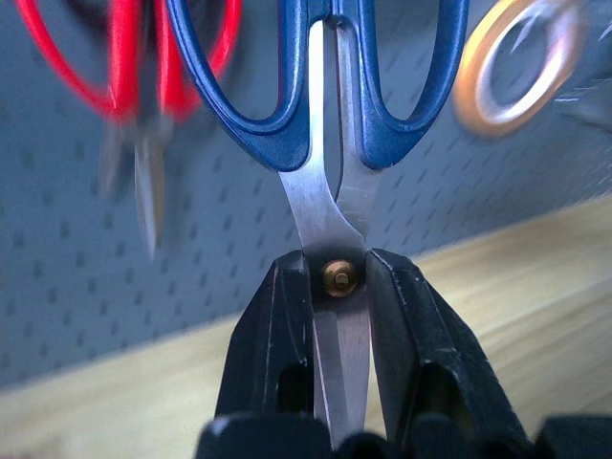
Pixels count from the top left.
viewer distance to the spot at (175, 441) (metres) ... 0.257
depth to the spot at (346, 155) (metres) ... 0.096
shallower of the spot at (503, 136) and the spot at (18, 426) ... spot at (18, 426)
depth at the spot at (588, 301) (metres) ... 0.349
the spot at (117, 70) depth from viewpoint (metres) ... 0.157
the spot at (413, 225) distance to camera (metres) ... 0.356
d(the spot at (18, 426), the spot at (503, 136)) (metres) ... 0.445
